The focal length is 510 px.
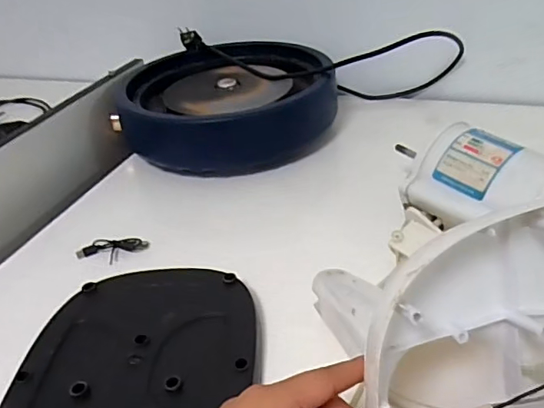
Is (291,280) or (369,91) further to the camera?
(369,91)

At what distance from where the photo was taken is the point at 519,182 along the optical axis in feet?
1.393

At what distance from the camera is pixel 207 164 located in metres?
0.654

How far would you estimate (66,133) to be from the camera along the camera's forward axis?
2.339ft

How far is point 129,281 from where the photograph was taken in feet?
1.549

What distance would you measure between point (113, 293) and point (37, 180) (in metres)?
0.286

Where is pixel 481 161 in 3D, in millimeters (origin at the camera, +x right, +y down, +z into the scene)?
(187, -38, 447)

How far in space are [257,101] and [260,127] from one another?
0.035 metres

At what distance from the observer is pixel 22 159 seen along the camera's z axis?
0.647 metres

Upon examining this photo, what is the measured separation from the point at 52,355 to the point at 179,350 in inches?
3.96

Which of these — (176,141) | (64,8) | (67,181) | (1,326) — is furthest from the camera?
(64,8)

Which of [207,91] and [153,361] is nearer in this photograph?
[153,361]

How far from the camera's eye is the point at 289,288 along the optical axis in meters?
0.487

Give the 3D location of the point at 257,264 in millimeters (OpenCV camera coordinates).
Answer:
(-15, 62, 524)

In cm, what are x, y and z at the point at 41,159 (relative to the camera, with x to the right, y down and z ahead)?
(-29.8, -5.8, 67.5)

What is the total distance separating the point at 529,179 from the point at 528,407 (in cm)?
20.4

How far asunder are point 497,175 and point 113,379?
35.5 centimetres

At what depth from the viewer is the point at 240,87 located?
717 mm

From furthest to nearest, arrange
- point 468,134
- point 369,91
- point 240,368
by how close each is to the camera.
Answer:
point 369,91
point 468,134
point 240,368

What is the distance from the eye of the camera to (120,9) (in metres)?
1.699

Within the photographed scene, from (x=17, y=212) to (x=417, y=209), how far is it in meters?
0.482

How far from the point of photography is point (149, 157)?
667mm

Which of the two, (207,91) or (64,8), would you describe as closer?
(207,91)
